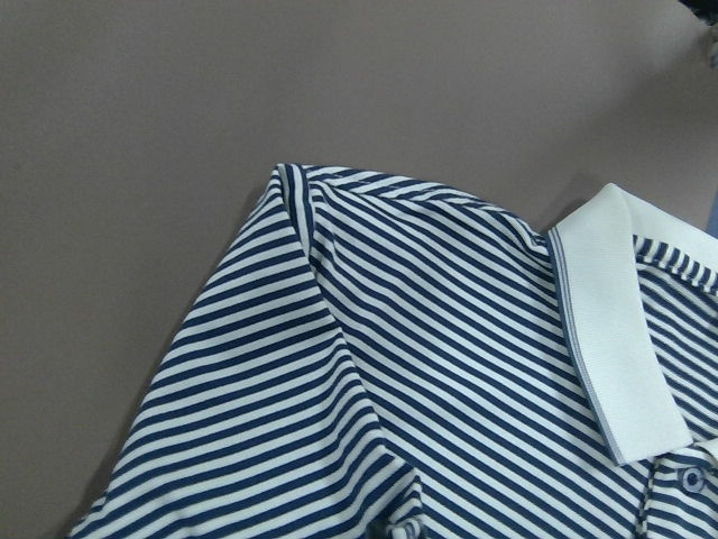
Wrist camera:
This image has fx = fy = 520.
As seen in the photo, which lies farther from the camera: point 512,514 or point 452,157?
Point 452,157, by depth.
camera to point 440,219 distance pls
The depth is 23.1cm.
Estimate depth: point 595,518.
Roughly 20.8cm.
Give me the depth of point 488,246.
Looks like 23.1cm.
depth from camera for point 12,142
21.6cm from the camera.
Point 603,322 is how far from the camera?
Looks like 22.9cm.
